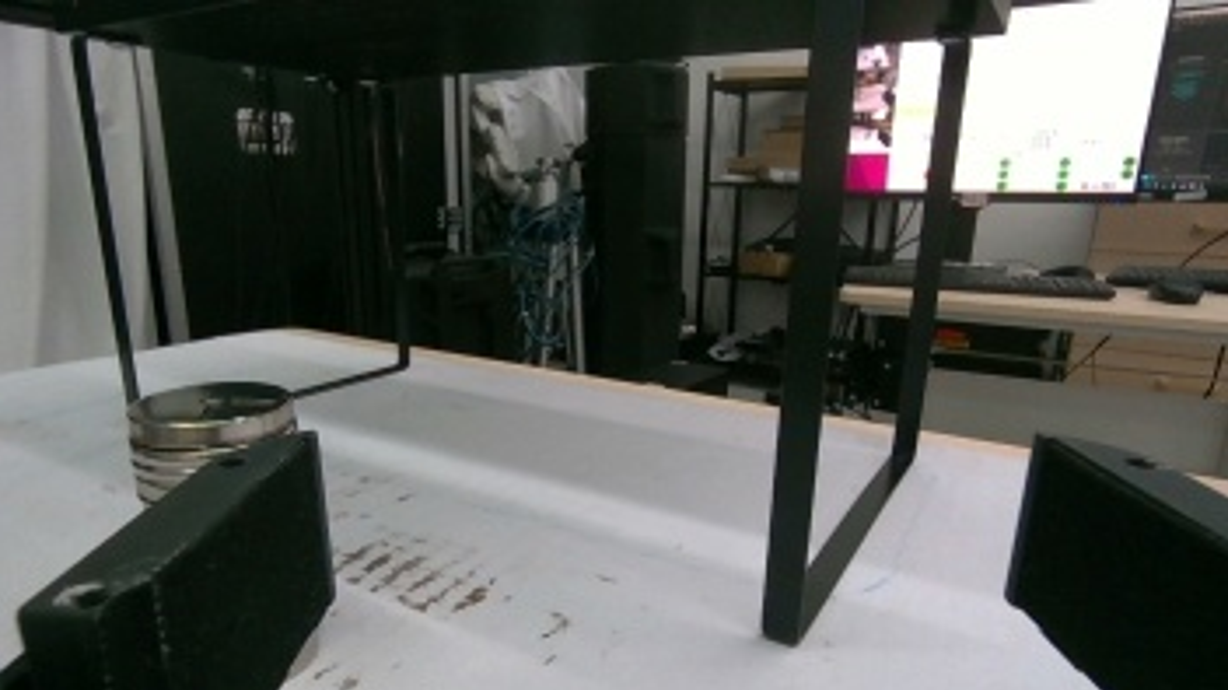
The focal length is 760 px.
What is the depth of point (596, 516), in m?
0.325
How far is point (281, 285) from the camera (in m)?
2.088
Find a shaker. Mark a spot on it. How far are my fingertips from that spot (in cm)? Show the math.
Where the fingertips would meet: at (657, 463), depth ≈ 11.2 cm
Shaker: at (211, 432), depth ≈ 18.4 cm
Ahead = object depth - fingertip depth = 18.4 - 11.2 = 7.2 cm
Right of the fingertips ≈ -10.2 cm
Down from the fingertips ≈ -0.3 cm
Distance = √(ahead² + right² + down²) = √(7.2² + (-10.2)² + (-0.3)²) = 12.5 cm
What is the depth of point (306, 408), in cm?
47.0
